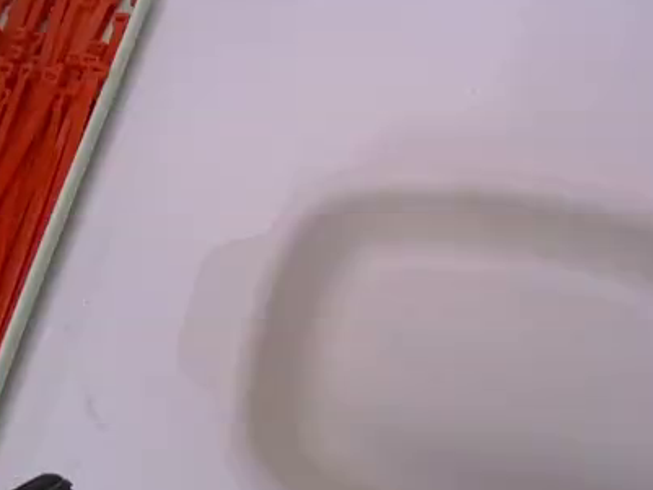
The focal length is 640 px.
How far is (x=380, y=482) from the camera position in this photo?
24.8 cm

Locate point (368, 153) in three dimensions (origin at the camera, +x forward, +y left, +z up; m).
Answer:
(0.306, -0.021, 0.043)

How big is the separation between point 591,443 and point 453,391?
0.057 metres

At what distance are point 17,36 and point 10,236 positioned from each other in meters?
0.119

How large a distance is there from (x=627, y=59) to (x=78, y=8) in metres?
0.292

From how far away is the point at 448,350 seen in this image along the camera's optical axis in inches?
10.25

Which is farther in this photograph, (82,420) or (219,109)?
(219,109)

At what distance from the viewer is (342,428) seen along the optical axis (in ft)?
0.849

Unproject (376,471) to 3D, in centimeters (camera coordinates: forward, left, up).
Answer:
(25.0, -2.0, -9.0)

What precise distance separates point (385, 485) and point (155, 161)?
193 millimetres

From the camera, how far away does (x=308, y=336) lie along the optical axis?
277 millimetres

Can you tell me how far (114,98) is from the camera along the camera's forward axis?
0.352 m

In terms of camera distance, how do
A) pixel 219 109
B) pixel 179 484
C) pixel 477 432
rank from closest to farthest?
pixel 477 432 < pixel 179 484 < pixel 219 109

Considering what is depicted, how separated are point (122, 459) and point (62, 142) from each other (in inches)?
6.27

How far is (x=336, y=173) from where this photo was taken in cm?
30.6

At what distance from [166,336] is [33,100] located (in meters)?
0.151

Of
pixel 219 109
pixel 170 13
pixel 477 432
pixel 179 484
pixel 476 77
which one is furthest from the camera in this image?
pixel 170 13

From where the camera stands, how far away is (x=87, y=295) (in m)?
0.311

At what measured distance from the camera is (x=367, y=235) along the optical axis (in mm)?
289

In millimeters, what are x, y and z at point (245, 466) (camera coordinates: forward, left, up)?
(264, 33, -92)

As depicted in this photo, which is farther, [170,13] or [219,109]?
[170,13]

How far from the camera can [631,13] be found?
303mm

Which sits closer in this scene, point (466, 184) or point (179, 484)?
point (179, 484)
